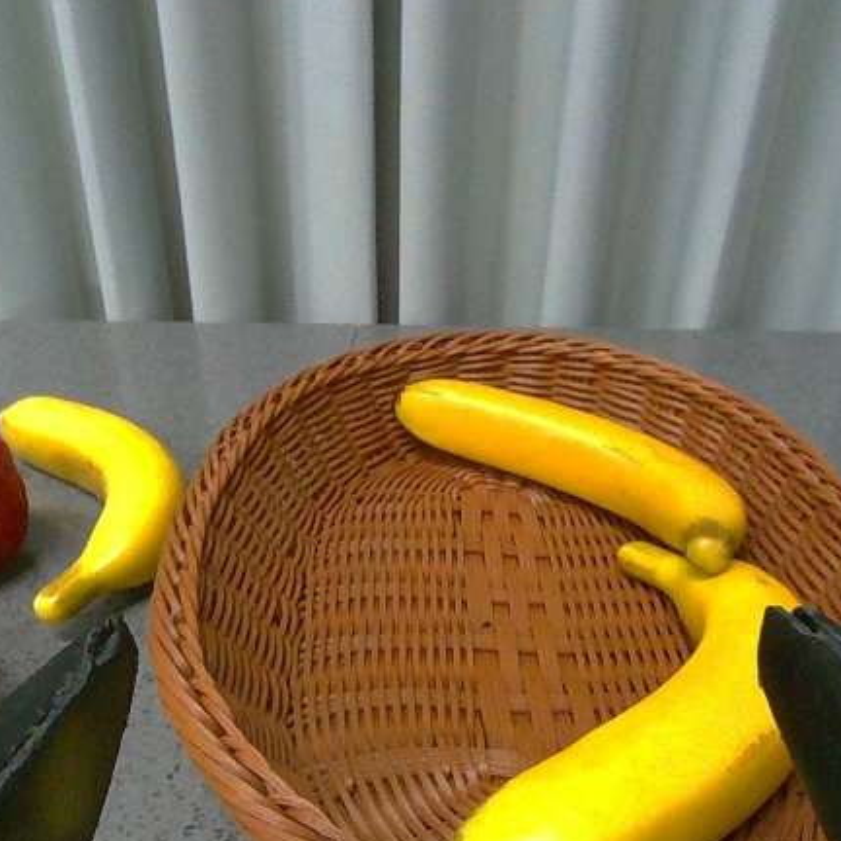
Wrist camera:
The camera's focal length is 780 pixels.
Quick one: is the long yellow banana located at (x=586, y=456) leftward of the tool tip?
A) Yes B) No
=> B
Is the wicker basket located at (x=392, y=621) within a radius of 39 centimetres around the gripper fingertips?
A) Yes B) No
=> A
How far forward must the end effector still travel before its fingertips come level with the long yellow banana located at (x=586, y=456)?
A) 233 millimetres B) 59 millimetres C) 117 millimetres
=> A
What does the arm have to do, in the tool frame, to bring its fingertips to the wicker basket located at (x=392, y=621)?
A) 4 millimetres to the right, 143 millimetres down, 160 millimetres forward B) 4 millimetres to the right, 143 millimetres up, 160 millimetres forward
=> A
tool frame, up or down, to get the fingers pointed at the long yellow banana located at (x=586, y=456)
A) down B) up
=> A
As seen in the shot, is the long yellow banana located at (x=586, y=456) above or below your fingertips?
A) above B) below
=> A
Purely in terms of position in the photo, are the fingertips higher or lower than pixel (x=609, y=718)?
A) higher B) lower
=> A
